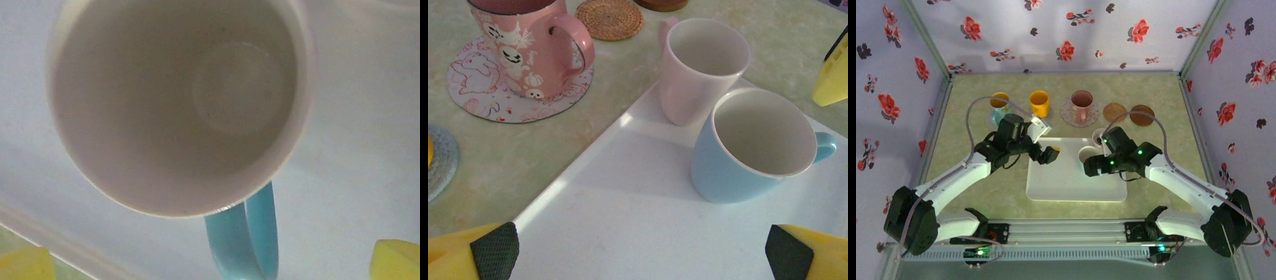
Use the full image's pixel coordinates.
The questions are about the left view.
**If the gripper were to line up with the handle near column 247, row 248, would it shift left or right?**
Right

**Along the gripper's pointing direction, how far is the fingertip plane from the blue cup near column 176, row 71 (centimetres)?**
Approximately 9.8 centimeters

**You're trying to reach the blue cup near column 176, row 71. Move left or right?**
Left

